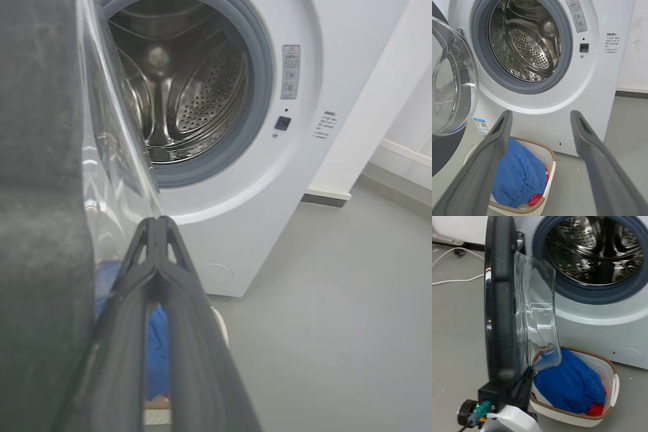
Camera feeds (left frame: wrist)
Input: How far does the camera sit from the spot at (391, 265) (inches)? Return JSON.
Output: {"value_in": 47.5}
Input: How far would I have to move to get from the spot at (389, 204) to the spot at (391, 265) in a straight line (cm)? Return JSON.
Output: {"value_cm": 58.6}
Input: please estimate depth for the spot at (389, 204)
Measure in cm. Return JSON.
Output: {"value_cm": 168.0}
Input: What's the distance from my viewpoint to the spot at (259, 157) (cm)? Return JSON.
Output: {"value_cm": 56.8}
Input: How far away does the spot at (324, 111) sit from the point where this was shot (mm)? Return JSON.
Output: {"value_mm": 514}
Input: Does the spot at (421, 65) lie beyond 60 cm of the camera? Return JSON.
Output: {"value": true}
